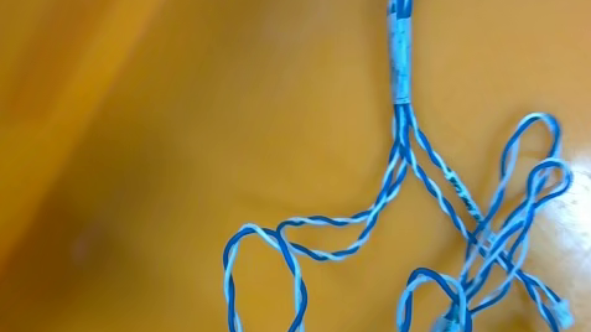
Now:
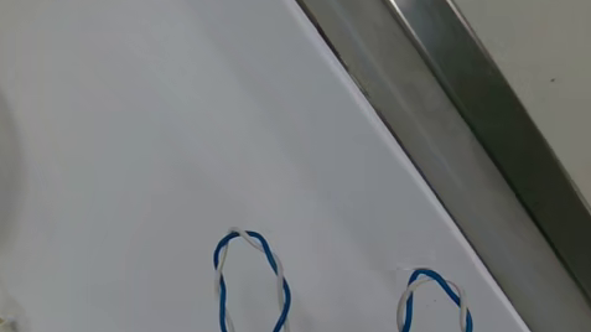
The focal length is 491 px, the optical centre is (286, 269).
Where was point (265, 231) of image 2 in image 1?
out of view
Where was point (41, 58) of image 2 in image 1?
out of view
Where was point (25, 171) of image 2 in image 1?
out of view
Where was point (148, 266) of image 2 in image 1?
out of view
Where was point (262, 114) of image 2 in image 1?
out of view
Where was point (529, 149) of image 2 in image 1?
out of view
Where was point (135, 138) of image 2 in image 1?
out of view
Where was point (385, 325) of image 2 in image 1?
out of view
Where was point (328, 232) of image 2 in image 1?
out of view
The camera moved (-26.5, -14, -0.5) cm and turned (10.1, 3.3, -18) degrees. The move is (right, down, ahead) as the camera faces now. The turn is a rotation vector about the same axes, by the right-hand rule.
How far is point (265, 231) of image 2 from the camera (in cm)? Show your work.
Same point in image 1: out of view, so can't triangulate
Estimated depth ≈ 14.2 cm
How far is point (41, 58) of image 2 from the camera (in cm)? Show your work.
Same point in image 1: out of view, so can't triangulate
Estimated depth ≈ 14.0 cm
